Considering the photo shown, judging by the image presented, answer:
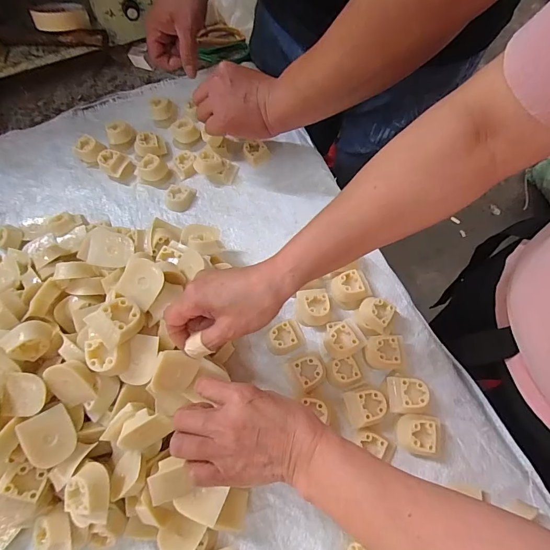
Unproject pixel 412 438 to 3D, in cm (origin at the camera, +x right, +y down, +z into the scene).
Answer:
(14.3, 17.1, 37.3)

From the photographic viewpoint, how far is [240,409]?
0.893 feet

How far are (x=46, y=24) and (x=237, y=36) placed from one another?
0.314 meters

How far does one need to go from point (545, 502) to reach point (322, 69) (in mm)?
490

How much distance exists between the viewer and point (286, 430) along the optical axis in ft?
0.904

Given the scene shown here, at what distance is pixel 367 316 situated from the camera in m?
0.437

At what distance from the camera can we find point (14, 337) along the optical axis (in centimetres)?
34.4

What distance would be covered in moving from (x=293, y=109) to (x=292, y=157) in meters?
0.164

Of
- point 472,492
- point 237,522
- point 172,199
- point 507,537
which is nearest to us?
point 507,537

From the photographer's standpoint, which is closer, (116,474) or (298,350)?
(116,474)

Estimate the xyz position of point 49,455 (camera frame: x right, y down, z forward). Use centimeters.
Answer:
(-20.0, 16.0, 31.7)

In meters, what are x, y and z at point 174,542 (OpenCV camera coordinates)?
(-0.094, 0.251, 0.335)

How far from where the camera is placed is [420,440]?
1.224 feet

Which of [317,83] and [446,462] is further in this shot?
[446,462]

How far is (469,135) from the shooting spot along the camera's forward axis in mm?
249

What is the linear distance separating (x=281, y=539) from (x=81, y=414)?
239 mm

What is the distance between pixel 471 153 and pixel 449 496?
0.744 ft

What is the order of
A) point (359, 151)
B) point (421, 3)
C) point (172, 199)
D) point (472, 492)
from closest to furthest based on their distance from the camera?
point (421, 3) → point (472, 492) → point (172, 199) → point (359, 151)

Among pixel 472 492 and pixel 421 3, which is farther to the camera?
pixel 472 492

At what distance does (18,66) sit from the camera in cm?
59.5

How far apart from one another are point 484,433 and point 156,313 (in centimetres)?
38.0

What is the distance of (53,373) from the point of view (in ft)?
1.073

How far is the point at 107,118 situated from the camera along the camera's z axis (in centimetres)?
61.1
